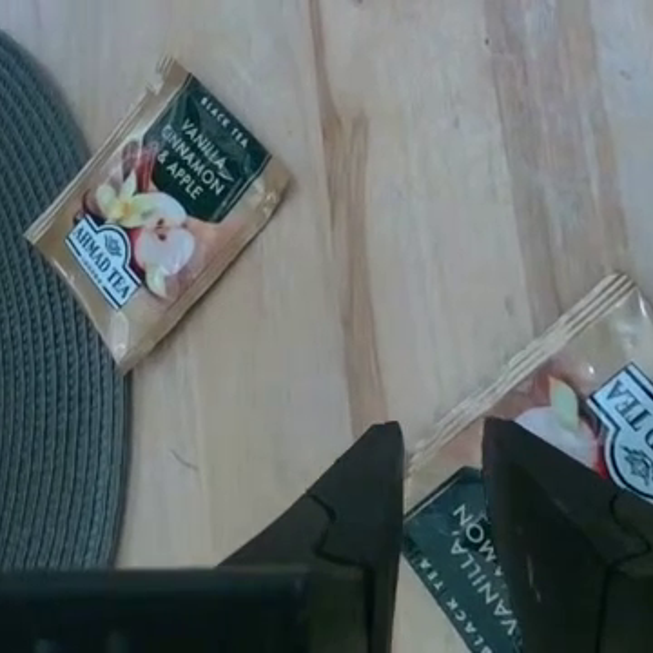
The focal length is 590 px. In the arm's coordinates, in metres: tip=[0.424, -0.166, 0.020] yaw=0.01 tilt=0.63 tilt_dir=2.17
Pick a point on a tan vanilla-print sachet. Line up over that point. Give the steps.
Tan vanilla-print sachet: at (169, 200)
Where the gripper would land: (467, 433)
Gap right in the picture: about -0.086 m
Gap up in the picture: about 0.068 m
Picture right, in the arm's axes = (cos(yaw), sin(yaw)) = (cos(0.01), sin(0.01)) = (1.000, 0.010)
Picture up, in the arm's axes = (-sin(yaw), cos(yaw)) = (-0.010, 1.000)
Move = gap right * picture right + gap up * picture up = -0.086 * (1.000, 0.010) + 0.068 * (-0.010, 1.000) = (-0.087, 0.067) m
New position = tip + move = (0.424, -0.166) + (-0.087, 0.067) = (0.337, -0.099) m
Length of the move = sqrt((-0.087)^2 + 0.067^2) = 0.110 m
Lined up to begin with (within 0.02 m)? 0.110 >= 0.02, so no
